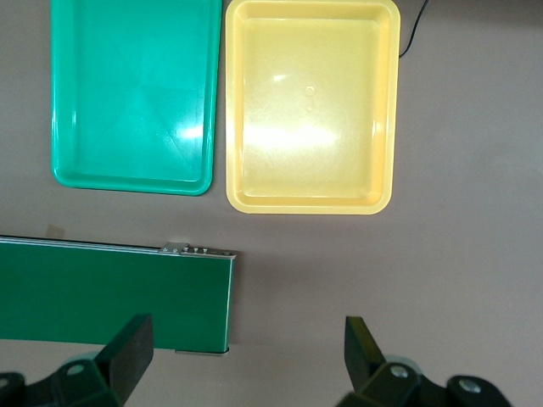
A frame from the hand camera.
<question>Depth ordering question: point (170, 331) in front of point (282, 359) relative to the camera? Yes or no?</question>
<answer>yes</answer>
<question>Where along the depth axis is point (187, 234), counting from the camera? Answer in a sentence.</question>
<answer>That's 22 in.</answer>
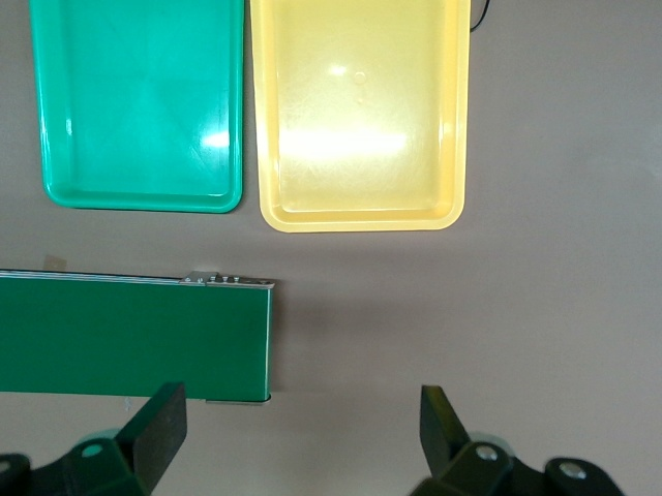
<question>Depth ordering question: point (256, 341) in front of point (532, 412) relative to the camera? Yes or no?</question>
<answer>yes</answer>
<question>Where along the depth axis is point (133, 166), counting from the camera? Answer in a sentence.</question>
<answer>That's 21 in.</answer>
